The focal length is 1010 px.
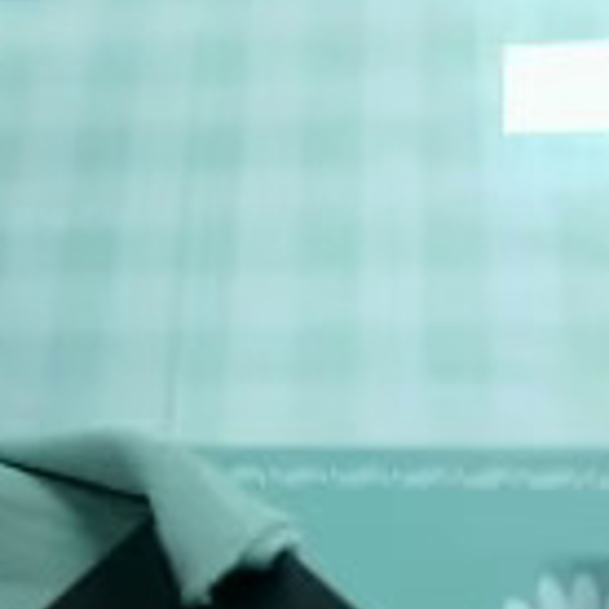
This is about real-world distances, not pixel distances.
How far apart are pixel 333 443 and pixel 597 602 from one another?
16.4 centimetres

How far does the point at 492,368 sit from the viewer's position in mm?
615

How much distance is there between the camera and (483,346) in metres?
0.622

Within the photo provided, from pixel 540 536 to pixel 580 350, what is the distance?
0.378 feet

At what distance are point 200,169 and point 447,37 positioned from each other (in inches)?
7.55

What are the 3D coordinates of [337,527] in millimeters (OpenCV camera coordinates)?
(19, 127, 576)

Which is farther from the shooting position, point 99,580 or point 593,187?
point 593,187

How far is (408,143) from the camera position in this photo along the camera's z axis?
0.682 meters

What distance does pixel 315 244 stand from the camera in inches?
25.85

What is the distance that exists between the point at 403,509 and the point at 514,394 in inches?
3.76

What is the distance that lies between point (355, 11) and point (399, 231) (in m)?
0.176

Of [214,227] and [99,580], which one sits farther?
[214,227]

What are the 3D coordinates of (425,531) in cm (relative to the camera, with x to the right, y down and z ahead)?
(6.7, 12.7, 57.3)

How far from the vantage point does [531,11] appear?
0.716 meters

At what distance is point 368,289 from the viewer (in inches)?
25.28

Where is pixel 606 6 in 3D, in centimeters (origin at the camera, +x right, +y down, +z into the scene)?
(20.0, -19.9, 71.3)

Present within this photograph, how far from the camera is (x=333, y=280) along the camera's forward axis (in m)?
0.646

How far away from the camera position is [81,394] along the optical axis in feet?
2.039

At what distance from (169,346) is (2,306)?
0.118 metres

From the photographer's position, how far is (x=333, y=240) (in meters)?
0.657
